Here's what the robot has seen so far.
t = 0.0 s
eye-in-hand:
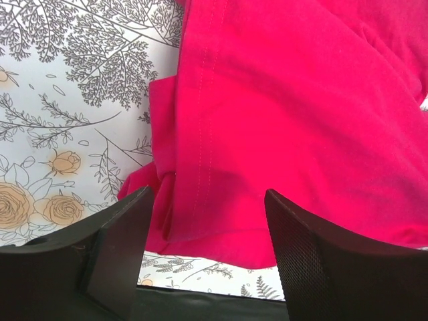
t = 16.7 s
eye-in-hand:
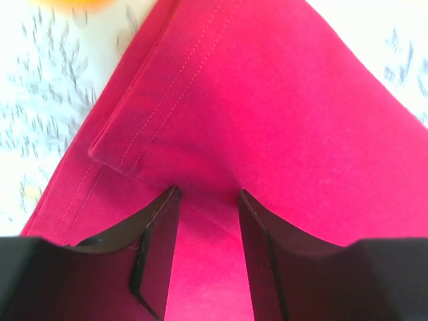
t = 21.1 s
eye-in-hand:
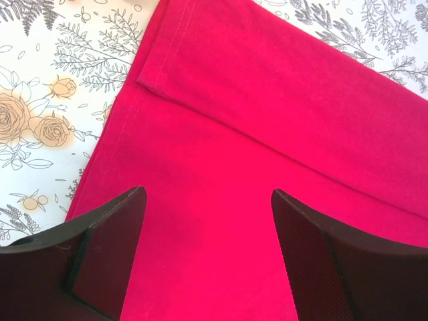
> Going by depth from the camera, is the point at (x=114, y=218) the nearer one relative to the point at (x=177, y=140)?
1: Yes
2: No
1
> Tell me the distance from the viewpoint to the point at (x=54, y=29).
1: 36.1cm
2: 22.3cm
2
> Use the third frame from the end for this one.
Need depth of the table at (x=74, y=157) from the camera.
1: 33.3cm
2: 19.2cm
2
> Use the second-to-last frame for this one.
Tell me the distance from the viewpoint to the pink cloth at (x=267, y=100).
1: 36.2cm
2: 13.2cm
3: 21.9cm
2
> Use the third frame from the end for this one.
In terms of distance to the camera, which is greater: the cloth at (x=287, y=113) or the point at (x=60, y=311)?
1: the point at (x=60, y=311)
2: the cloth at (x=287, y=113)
2
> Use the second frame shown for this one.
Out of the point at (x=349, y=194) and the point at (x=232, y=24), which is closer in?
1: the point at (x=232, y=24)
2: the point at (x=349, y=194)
1
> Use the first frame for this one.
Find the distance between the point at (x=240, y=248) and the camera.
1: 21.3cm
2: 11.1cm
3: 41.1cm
1
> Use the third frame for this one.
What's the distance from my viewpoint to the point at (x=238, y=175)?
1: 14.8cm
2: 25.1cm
2
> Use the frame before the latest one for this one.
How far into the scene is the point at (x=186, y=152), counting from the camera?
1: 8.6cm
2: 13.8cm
2
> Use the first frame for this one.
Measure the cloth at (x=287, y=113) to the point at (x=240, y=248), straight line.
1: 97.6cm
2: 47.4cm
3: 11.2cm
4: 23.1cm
3
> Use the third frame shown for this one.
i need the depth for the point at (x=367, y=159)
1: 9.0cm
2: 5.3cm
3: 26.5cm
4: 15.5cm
3
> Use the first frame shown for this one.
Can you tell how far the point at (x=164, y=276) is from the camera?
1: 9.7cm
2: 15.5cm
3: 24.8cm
3
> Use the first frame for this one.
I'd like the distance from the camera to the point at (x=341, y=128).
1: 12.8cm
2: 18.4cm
2
